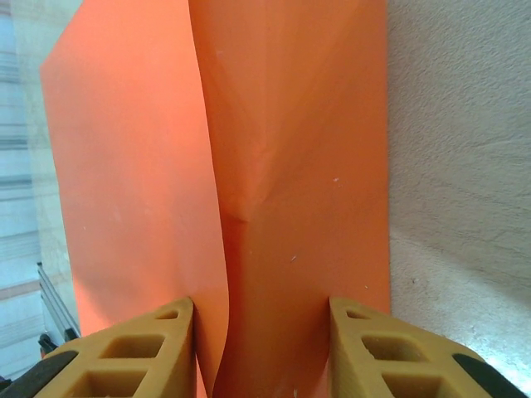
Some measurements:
> Gripper needs to face the paper at [282, 166]. What's the shift across and up/down in inches?
Roughly 0.1 inches right and 1.8 inches up.
> How far does the paper at [282, 166] lie from the point of view of this shot in inches?
Maybe 3.0 inches.
